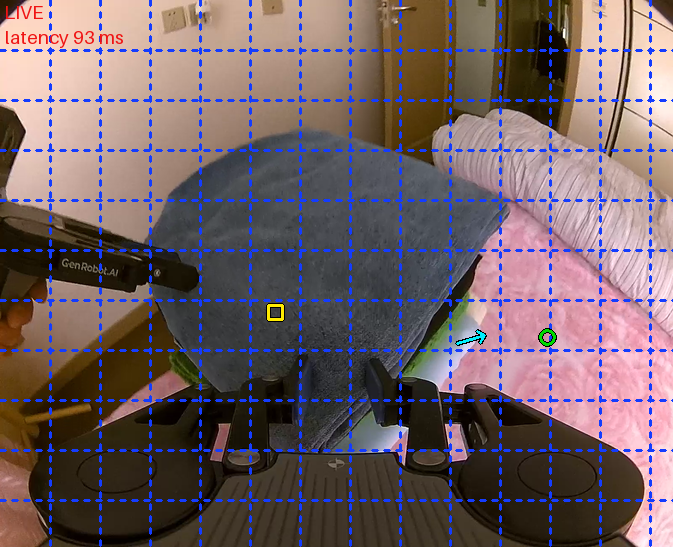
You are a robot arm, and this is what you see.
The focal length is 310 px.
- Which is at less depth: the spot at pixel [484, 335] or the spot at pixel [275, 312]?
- the spot at pixel [275, 312]
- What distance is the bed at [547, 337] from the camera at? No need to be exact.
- ~40 cm
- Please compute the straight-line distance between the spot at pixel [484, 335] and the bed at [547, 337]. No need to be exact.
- ~11 cm
